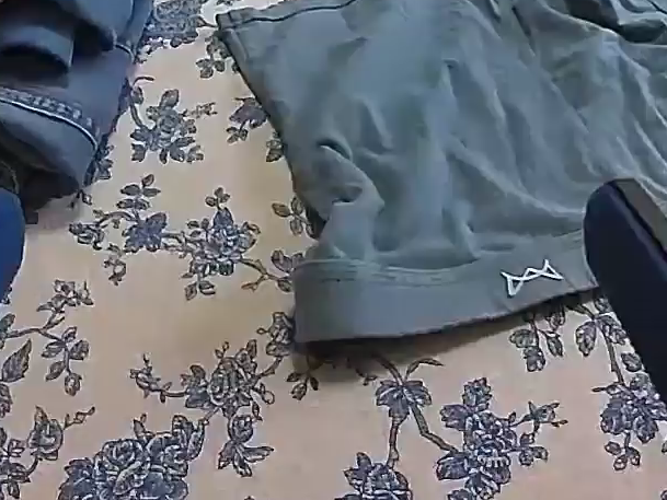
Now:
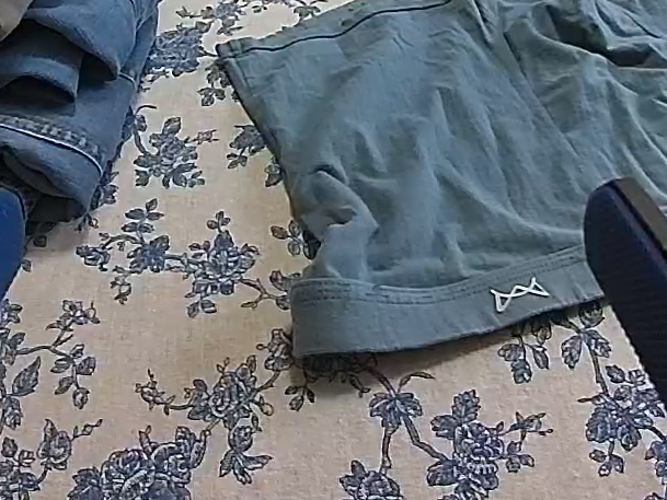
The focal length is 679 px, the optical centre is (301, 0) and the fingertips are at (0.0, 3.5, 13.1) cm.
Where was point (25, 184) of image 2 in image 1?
[16, 158]
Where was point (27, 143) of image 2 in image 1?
[19, 116]
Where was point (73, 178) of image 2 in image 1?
[66, 153]
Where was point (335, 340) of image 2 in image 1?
[340, 325]
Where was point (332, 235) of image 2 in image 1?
[337, 214]
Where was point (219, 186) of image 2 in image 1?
[218, 161]
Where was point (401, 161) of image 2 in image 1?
[407, 136]
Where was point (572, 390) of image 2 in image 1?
[586, 378]
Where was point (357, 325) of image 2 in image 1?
[362, 308]
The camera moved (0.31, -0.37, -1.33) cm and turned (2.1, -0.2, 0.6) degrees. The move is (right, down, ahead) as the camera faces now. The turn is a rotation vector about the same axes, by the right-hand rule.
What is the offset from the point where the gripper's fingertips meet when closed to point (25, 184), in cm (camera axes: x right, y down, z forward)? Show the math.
Match in image 1: (16, 158)
Lens distortion: too large to triangulate
Estimated depth: about 28.8 cm
Right of the camera: about -12.8 cm
Down from the camera: about 8.5 cm
From the fingertips = (right, down, depth) - fingertips = (-12.8, 8.5, 28.8) - (0.0, 3.5, 13.1) = (-12.8, 5.0, 15.7) cm
Is that point where the fingertips would close? no
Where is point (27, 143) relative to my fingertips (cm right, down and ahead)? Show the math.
Match in image 1: (19, 116)
Lens distortion: too large to triangulate
Estimated depth: about 28.1 cm
Right of the camera: about -12.2 cm
Down from the camera: about 6.4 cm
From the fingertips = (right, down, depth) - fingertips = (-12.2, 6.4, 28.1) - (0.0, 3.5, 13.1) = (-12.2, 2.9, 15.0) cm
Is that point where the fingertips would close? no
